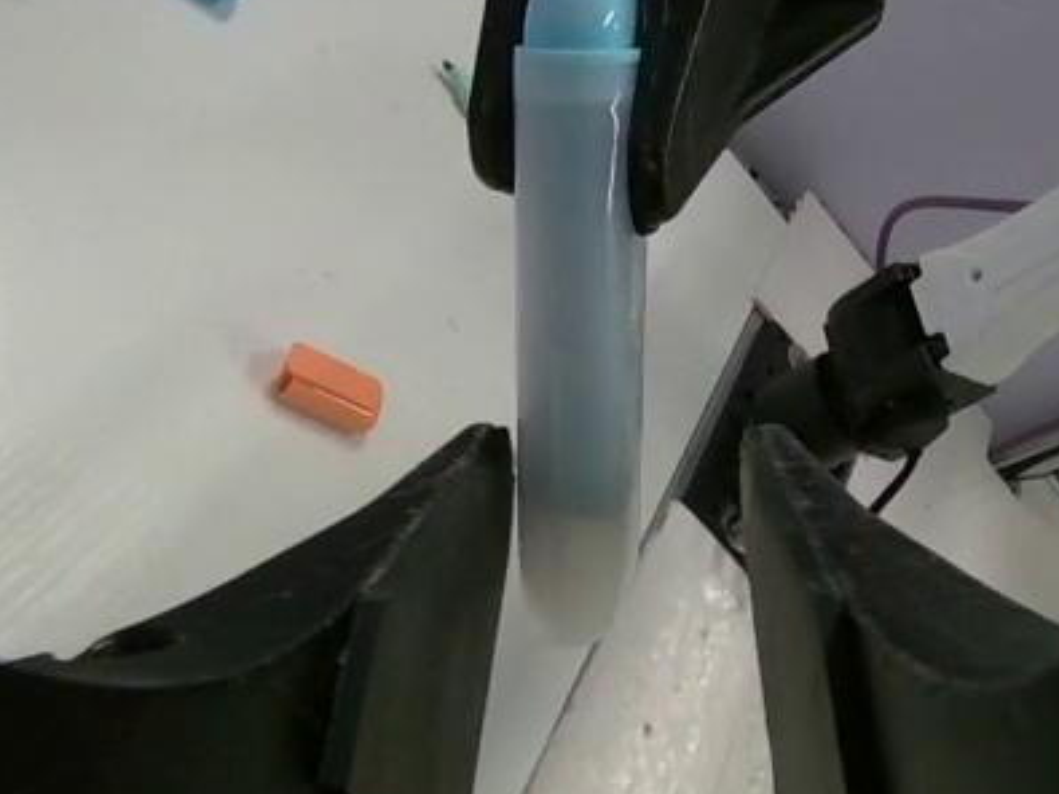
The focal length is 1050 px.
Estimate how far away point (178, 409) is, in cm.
36.9
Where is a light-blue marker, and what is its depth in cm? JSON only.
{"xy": [577, 68], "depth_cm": 11.7}
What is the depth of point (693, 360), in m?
0.64
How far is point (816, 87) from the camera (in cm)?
82.6
